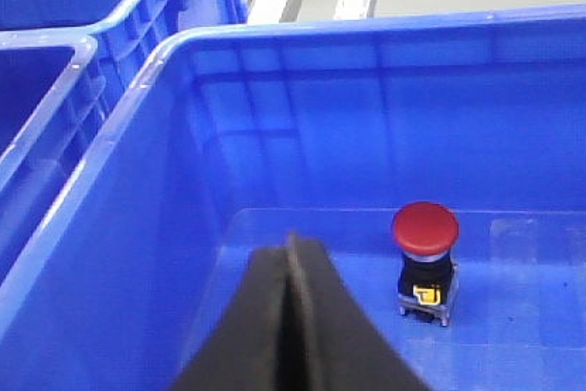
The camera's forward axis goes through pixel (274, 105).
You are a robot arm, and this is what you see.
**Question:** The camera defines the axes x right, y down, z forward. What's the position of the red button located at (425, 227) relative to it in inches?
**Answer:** (3.5, 2.8, 16.2)

